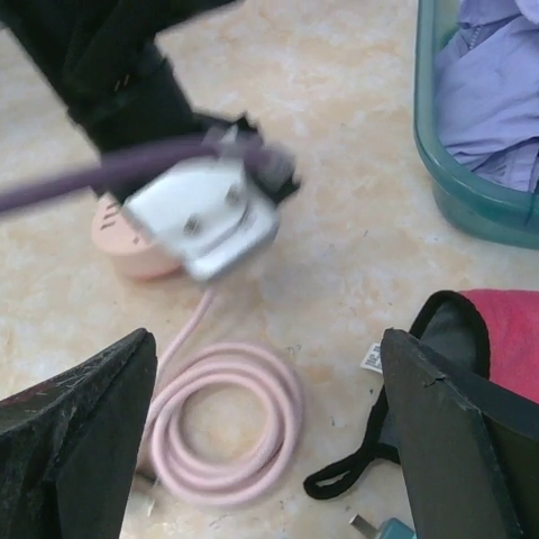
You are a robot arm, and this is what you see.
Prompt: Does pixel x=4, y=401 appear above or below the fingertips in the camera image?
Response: Below.

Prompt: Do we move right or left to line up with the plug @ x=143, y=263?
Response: Left.

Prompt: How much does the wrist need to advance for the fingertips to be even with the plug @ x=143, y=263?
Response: 16.0 cm.

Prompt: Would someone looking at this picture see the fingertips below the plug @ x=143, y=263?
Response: Yes.

